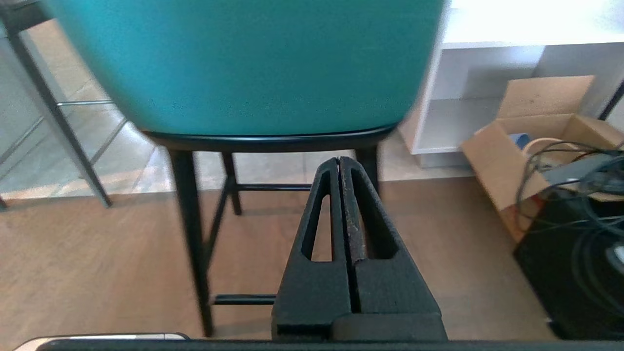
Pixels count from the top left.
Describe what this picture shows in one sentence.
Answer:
A black two-fingered gripper points toward a teal object on a seat with dark legs, with an open cardboard box, dark cables and a white shelf unit off to the right.
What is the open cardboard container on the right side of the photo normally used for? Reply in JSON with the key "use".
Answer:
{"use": "storing or shipping items"}
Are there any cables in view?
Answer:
Yes, there are.
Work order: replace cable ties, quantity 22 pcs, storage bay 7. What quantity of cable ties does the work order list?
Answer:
The work order lists 22 pcs of cable ties.
what depth is the point near (243, 68) at
Answer:
It's roughly 27.7 cm from the lens.
